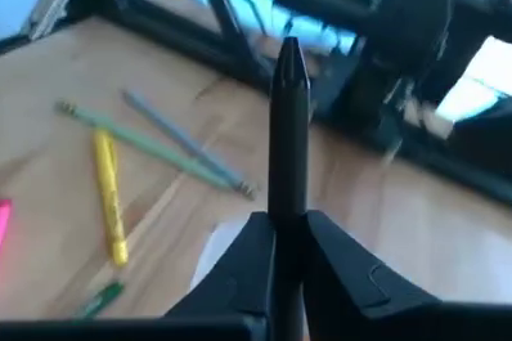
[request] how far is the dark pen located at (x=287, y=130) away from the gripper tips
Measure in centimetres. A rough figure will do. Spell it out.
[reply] three centimetres
